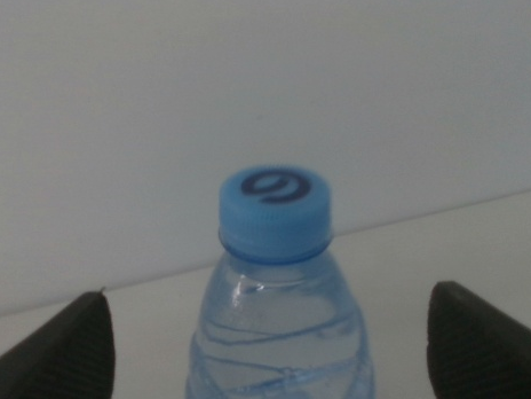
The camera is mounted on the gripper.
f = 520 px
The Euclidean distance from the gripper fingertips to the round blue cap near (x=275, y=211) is 11 inches.
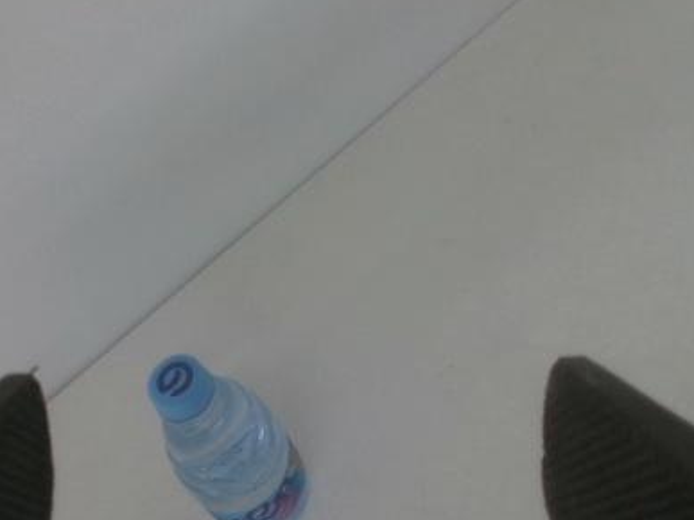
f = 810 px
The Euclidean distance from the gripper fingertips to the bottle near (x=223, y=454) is 13 inches.
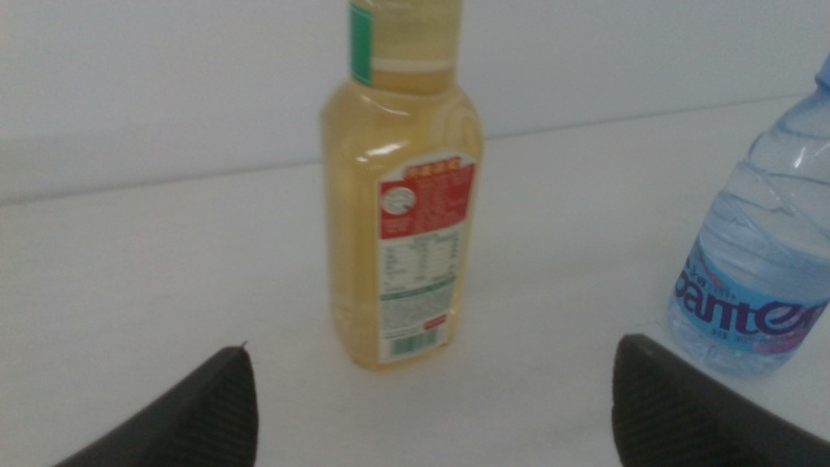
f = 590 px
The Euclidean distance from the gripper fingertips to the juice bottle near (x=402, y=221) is 5 inches.
